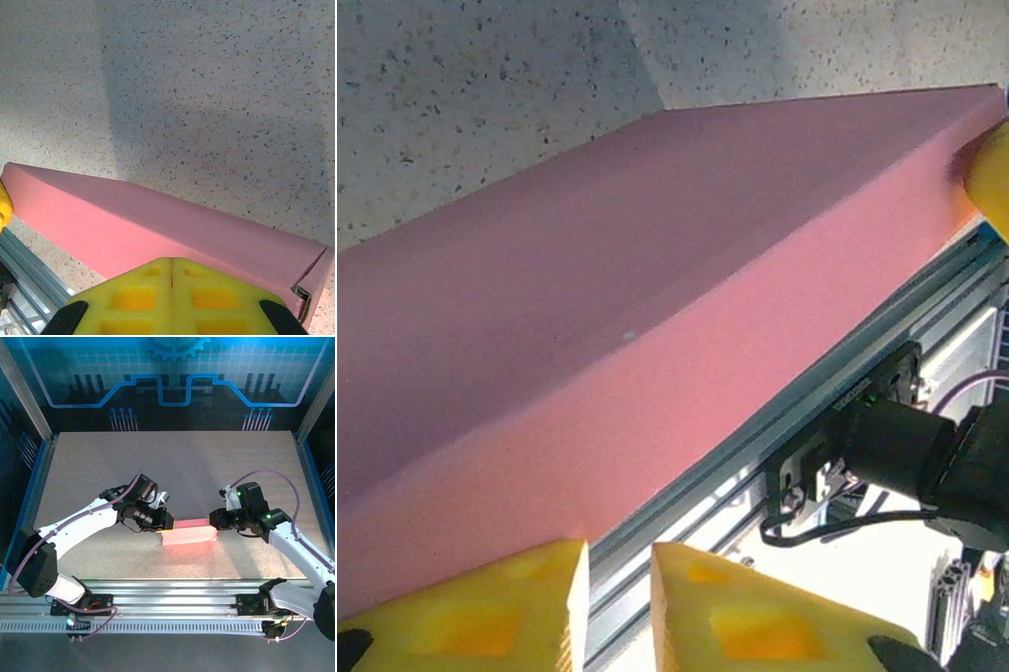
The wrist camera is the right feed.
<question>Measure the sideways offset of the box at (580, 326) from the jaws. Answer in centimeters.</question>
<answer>left: 0.6 cm</answer>
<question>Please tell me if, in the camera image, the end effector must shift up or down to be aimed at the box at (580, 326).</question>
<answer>up</answer>
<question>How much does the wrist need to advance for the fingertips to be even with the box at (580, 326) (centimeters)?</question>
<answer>1.8 cm</answer>
